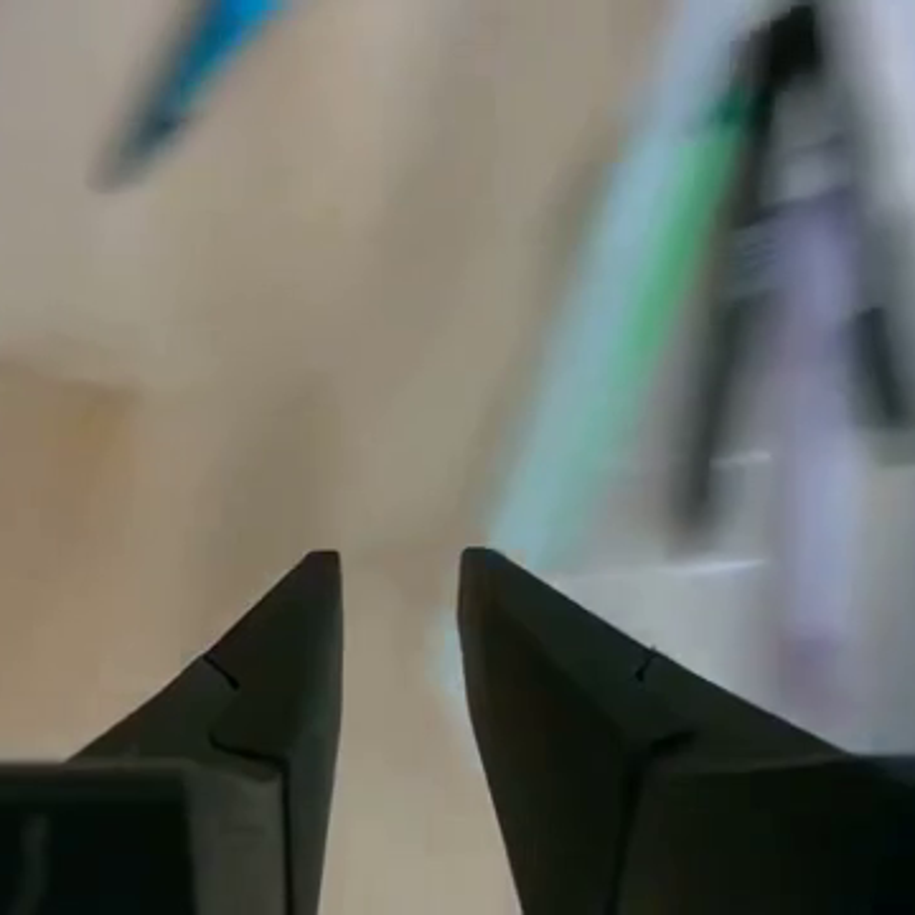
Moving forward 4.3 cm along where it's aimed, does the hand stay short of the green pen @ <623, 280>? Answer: Yes.
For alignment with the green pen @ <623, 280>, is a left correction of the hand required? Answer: No.
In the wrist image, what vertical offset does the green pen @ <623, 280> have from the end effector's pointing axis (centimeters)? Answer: 2.5 cm up.
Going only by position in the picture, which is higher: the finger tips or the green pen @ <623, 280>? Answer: The green pen @ <623, 280>.
